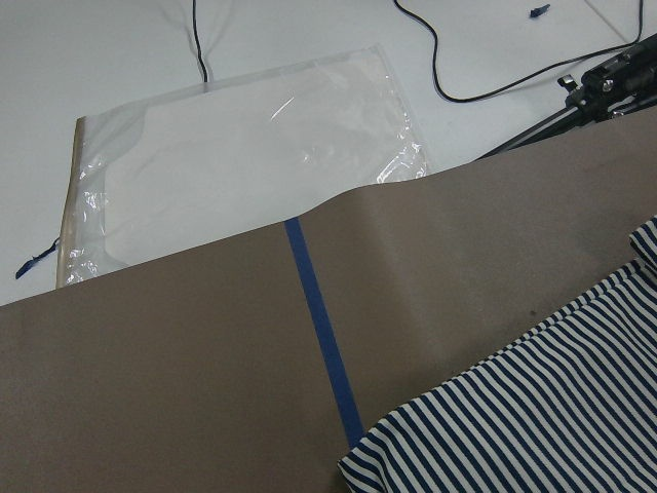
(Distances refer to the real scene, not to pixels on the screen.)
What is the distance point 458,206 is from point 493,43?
32.7 centimetres

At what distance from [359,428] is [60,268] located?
0.346 metres

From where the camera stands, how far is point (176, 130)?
536 mm

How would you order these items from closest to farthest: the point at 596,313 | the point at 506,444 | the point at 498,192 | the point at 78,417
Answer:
the point at 506,444 < the point at 596,313 < the point at 78,417 < the point at 498,192

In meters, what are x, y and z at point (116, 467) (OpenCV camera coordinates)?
(-0.120, 0.123, 0.268)

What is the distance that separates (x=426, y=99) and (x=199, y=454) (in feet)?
1.370

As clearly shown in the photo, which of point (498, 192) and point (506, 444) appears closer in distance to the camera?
point (506, 444)

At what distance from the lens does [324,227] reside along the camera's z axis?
0.327 metres

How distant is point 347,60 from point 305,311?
0.374 meters

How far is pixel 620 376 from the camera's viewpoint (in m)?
0.242

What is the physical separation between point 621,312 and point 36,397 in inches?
13.66

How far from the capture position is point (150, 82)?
585 mm

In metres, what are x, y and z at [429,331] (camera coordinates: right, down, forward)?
(0.060, 0.049, 0.284)

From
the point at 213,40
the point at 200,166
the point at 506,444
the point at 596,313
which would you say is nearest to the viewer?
the point at 506,444

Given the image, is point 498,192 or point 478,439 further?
point 498,192

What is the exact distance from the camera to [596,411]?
23.6 centimetres

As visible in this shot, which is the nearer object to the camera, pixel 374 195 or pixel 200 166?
pixel 374 195

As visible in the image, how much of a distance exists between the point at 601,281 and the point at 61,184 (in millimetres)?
520

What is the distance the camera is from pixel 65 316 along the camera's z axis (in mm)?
319

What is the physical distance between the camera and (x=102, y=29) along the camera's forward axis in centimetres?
65.3

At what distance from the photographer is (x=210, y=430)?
0.892ft

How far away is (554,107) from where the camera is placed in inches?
19.60

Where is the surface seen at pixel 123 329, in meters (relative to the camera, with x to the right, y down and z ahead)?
(-0.133, 0.052, 0.310)
